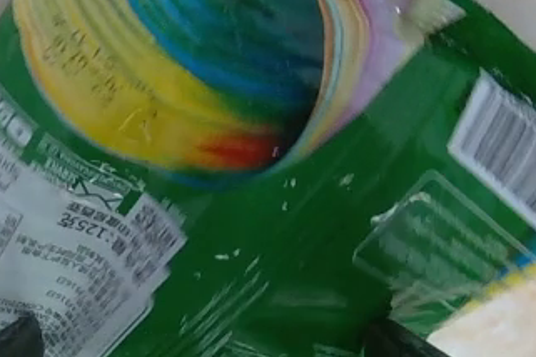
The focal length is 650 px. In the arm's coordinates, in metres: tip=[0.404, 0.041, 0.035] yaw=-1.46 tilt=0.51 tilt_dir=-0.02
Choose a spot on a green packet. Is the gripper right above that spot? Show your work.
Green packet: at (226, 272)
Where the gripper would land: (204, 338)
Gap right in the image ≈ 0.004 m
Gap up in the image ≈ 0.021 m
Image right, in the arm's axes = (cos(yaw), sin(yaw)) = (cos(-1.46), sin(-1.46)) = (0.111, -0.994)
Image up, in the arm's axes = (-sin(yaw), cos(yaw)) = (0.994, 0.111)
Move = gap right · image right + gap up · image up = 0.004 · (0.111, -0.994) + 0.021 · (0.994, 0.111) = (0.021, -0.002) m
Target = tip + move = (0.404, 0.041) + (0.021, -0.002) = (0.425, 0.039) m
Distance to move = √(0.021² + (-0.002)²) = 0.021 m
Lined up (within 0.02 m)? 0.021 ≥ 0.02, so no
